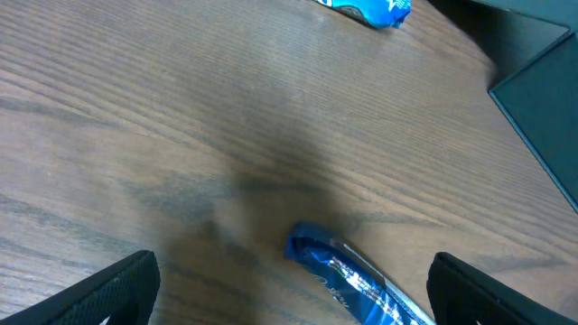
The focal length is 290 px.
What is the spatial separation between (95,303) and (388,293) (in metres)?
0.167

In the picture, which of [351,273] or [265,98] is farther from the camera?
[265,98]

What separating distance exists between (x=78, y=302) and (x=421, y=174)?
238 millimetres

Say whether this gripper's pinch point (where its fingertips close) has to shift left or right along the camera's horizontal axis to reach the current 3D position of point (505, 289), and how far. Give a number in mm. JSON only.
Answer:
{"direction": "right", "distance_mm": 51}

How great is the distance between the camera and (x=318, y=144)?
0.229m

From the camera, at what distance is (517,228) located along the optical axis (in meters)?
0.245

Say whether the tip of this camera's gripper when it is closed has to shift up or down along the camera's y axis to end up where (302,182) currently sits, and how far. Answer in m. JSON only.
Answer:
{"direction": "up", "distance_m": 0.020}

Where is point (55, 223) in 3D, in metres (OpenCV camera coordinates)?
(-0.138, 0.035, 0.170)

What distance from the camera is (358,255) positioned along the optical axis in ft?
0.669

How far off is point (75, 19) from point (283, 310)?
0.848 ft

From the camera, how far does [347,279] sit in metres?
0.182

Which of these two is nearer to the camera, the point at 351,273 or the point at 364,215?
the point at 351,273

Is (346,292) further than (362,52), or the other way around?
(362,52)

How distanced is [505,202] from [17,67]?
38.9 centimetres

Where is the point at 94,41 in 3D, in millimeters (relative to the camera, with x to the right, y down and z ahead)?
(-147, -91, 217)

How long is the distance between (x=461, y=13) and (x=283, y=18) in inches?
8.76

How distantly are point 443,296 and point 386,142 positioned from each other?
0.571 ft

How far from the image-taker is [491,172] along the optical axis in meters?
0.261

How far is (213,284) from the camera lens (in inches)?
6.98

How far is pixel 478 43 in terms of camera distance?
32.5cm

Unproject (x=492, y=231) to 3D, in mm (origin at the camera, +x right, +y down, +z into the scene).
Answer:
(166, 56, 238)

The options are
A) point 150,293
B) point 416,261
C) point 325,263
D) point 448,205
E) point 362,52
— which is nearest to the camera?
point 150,293

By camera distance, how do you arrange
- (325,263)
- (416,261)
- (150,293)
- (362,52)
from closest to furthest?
1. (150,293)
2. (325,263)
3. (416,261)
4. (362,52)

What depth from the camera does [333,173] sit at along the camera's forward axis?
22.3 cm

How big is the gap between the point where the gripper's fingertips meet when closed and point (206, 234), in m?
0.106

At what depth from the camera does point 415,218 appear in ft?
0.742

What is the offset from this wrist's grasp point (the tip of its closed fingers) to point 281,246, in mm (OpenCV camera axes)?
(-5, 21, 100)
